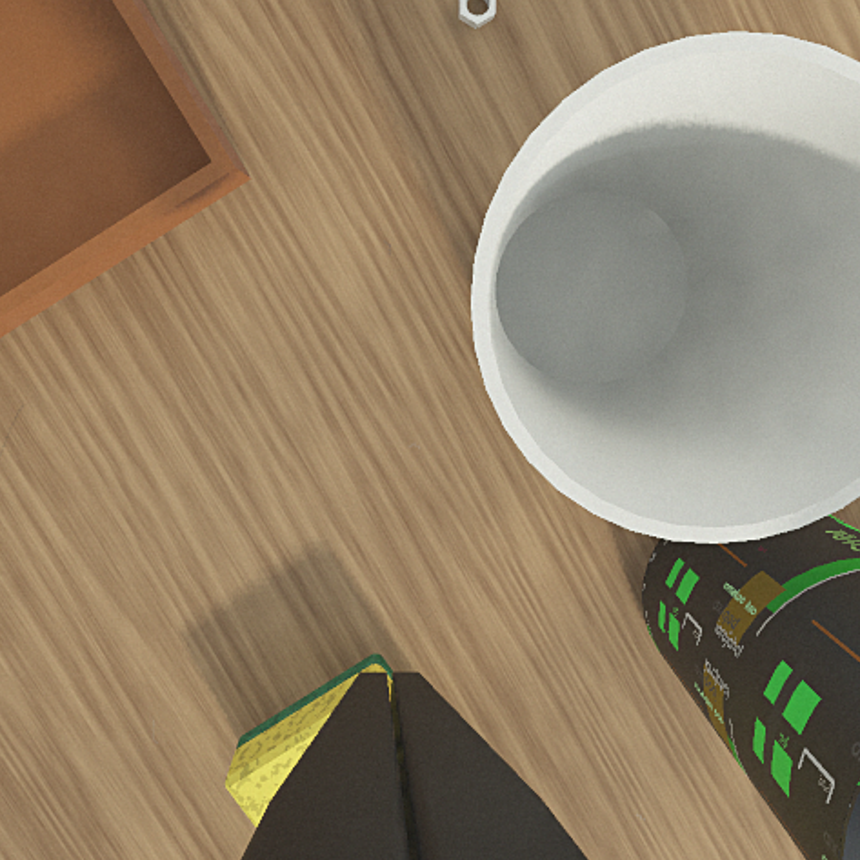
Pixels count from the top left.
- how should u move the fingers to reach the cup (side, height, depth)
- Relative to the gripper's fingertips, the cup is positioned 93 mm to the right, 89 mm up and 51 mm forward.
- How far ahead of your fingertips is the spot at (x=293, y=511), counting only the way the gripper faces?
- Along the gripper's pointing direction, the spot at (x=293, y=511) lies ahead of the fingertips by 84 mm.
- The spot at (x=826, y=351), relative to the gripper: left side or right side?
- Measured against the claw, the spot at (x=826, y=351) lies right.
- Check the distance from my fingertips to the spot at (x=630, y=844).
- Distance from the fingertips to the spot at (x=630, y=844): 150 mm.
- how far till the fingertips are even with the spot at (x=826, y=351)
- Looking down the gripper's axis, the fingertips are behind the spot at (x=826, y=351) by 7 mm.
